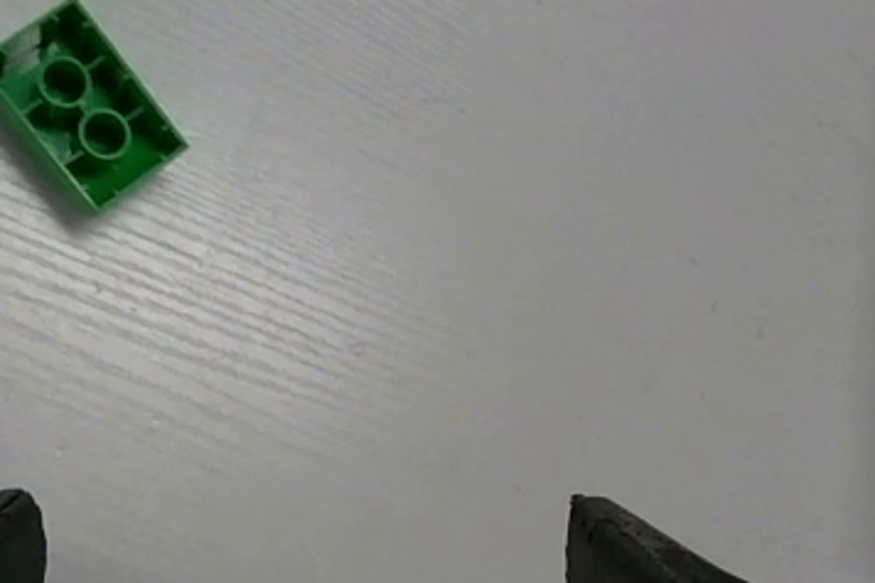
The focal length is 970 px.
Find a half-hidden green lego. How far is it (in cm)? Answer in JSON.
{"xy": [62, 89], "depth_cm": 25.4}
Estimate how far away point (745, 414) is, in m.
0.356
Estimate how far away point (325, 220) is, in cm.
29.4
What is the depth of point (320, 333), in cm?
29.3
